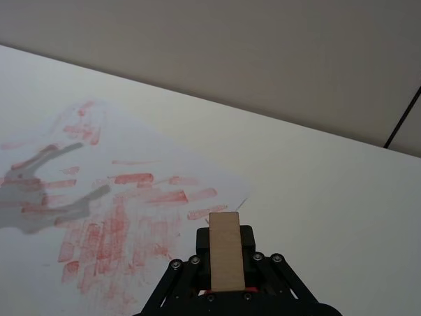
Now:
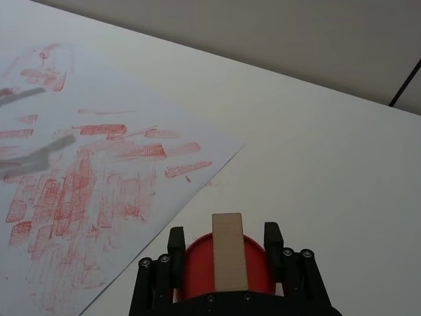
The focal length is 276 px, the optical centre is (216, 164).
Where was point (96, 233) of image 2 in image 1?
[132, 270]
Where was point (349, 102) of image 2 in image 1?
[347, 146]
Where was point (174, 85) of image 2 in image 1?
[192, 136]
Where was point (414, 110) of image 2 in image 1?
[408, 151]
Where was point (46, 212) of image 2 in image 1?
[90, 253]
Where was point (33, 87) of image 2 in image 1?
[74, 141]
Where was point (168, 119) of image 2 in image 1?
[188, 167]
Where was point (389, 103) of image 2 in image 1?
[384, 145]
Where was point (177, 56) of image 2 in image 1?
[194, 108]
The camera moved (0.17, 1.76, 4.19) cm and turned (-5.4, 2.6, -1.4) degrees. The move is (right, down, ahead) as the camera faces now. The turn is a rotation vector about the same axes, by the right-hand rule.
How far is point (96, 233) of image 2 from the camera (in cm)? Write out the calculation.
Match in image 1: (132, 270)
Lens distortion: small
Corrected for the turn = (132, 270) rotated by (5.4, -2.6, 1.4) degrees = (119, 240)
Shift in x = 119 − 96 = 23 px
Pixels from centre = 119 − 216 = -97 px
Depth = (focal length × move right − pixels from centre × move ahead) ÷ shift = (276 × 0.17 − (-97) × 4.19) ÷ 23 = (46.92 − (-406.43)) ÷ 23 = 453.35 ÷ 23 = 19.7 cm
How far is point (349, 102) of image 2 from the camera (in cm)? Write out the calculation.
Match in image 1: (347, 146)
Lens distortion: small
Corrected for the turn = (347, 146) rotated by (5.4, -2.6, 1.4) degrees = (334, 123)
Shift in y = 123 − 102 = 21 px
Pixels from centre = 123 − 164 = -41 px
Depth = (focal length × move down − pixels from centre × move ahead) ÷ shift = (276 × 1.76 − (-41) × 4.19) ÷ 21 = (485.76 − (-171.79)) ÷ 21 = 657.55 ÷ 21 = 31.3 cm
